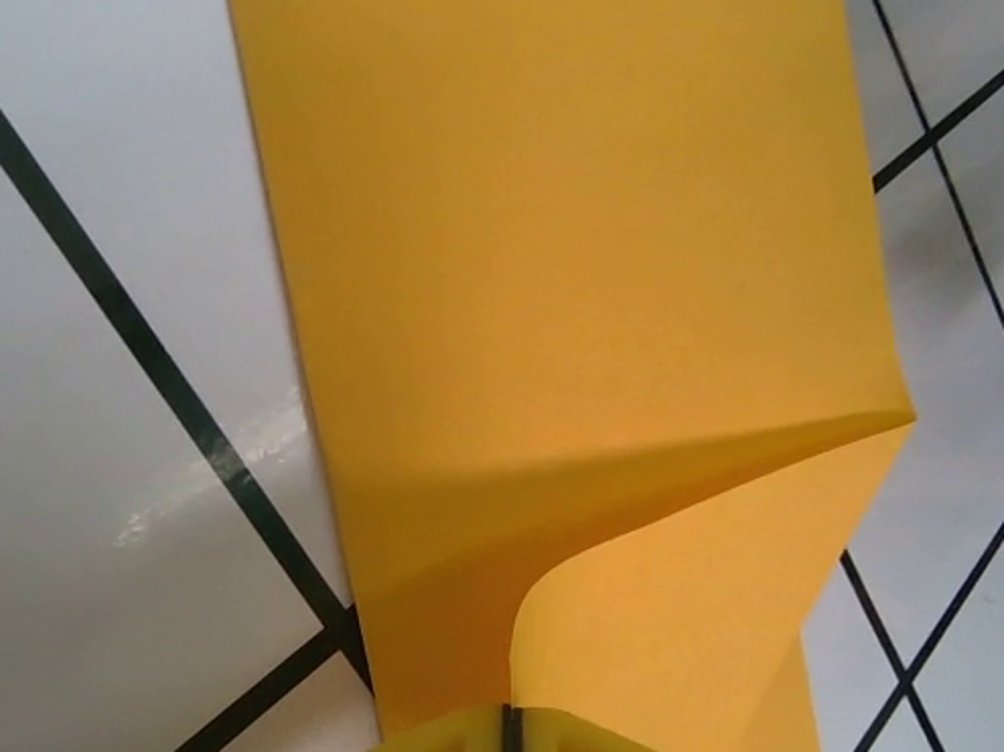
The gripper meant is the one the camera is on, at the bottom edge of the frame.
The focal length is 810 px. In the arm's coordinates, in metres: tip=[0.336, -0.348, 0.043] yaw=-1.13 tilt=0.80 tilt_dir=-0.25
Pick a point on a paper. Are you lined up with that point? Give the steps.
Paper: pixel (570, 189)
Where the gripper would land if it went straight down: (403, 709)
Gap right in the picture: about 0.028 m
Gap up in the picture: about 0.086 m
Picture right, in the arm's axes = (cos(yaw), sin(yaw)) = (cos(-1.13), sin(-1.13)) = (0.427, -0.904)
Picture up, in the arm's axes = (-sin(yaw), cos(yaw)) = (0.904, 0.427)
Move = gap right * picture right + gap up * picture up = 0.028 * (0.427, -0.904) + 0.086 * (0.904, 0.427) = (0.090, 0.011) m
Goal = tip + move = (0.336, -0.348) + (0.090, 0.011) = (0.426, -0.337) m
Distance to move = sqrt(0.090^2 + 0.011^2) = 0.091 m
Lined up (within 0.02 m)? 0.091 >= 0.02, so no
